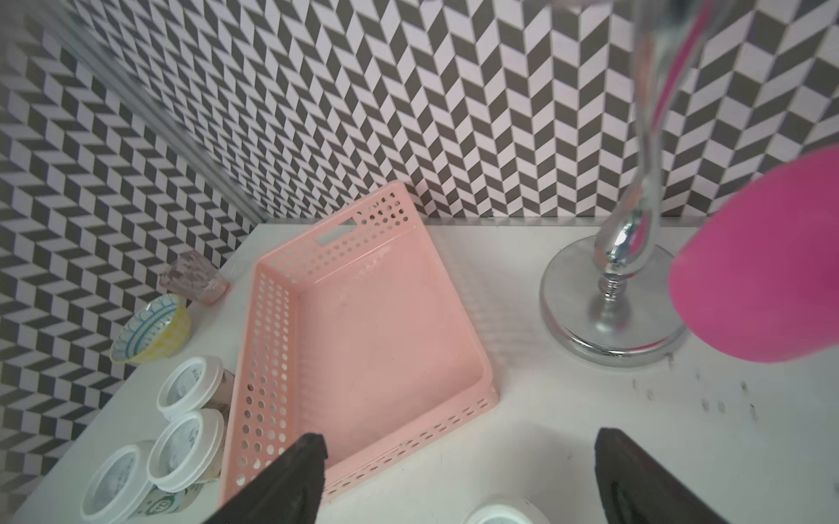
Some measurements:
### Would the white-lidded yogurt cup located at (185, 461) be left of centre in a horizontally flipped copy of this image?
no

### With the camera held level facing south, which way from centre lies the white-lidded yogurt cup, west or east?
east

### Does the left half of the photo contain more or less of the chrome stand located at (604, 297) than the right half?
less

